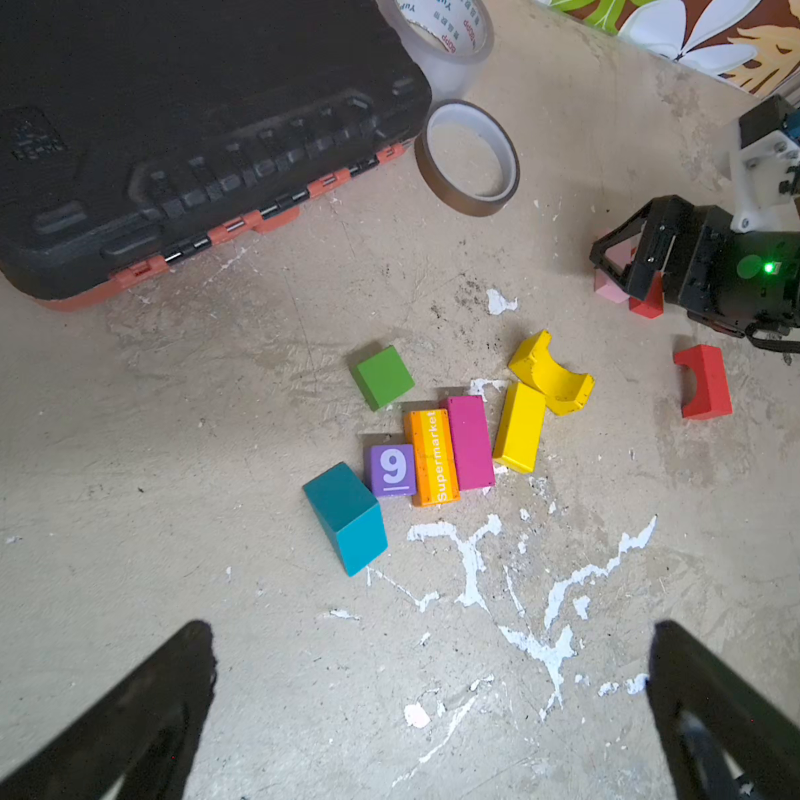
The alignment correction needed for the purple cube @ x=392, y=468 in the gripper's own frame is 0.02 metres to the left and 0.08 metres down.
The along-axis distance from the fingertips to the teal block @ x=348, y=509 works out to 0.14 metres.
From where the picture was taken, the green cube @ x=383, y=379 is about 0.29 metres away.
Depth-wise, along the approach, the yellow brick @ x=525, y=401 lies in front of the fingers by 0.24 metres.
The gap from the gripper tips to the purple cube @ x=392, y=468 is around 0.19 metres.
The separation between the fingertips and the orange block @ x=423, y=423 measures 0.21 metres.
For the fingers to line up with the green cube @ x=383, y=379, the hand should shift 0.03 metres to the left.
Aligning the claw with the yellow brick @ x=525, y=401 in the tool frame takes 0.07 metres to the right and 0.07 metres down.
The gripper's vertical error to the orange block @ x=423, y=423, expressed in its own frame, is 0.06 metres down.
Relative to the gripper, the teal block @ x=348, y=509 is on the left.
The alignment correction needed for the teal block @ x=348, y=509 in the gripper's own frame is 0.05 metres to the left and 0.08 metres down.
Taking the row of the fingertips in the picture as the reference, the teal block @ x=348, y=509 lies above it.
